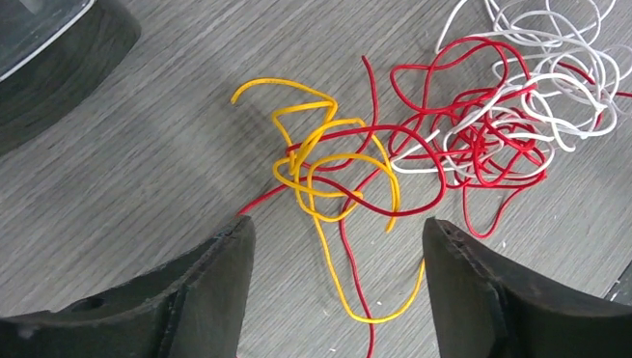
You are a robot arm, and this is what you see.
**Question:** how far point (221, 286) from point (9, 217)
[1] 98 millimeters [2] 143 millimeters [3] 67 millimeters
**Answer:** 1

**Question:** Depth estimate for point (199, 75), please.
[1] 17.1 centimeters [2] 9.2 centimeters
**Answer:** 1

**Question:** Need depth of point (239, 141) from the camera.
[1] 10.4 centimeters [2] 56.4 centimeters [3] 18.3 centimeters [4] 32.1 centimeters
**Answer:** 3

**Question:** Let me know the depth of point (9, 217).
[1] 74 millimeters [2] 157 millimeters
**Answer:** 2

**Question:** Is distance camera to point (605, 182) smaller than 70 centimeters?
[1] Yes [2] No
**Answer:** 1

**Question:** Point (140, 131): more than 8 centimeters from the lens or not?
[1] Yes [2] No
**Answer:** 1

